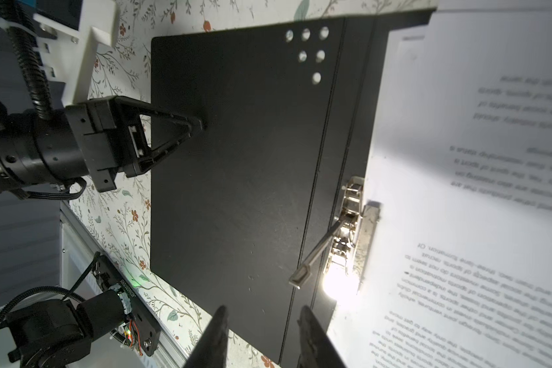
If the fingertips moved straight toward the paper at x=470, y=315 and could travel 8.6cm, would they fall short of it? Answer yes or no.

yes

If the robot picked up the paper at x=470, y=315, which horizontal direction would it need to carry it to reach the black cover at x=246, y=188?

left

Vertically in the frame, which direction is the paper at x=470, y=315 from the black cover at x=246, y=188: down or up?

down

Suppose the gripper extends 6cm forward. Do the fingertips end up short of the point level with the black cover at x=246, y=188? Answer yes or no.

yes

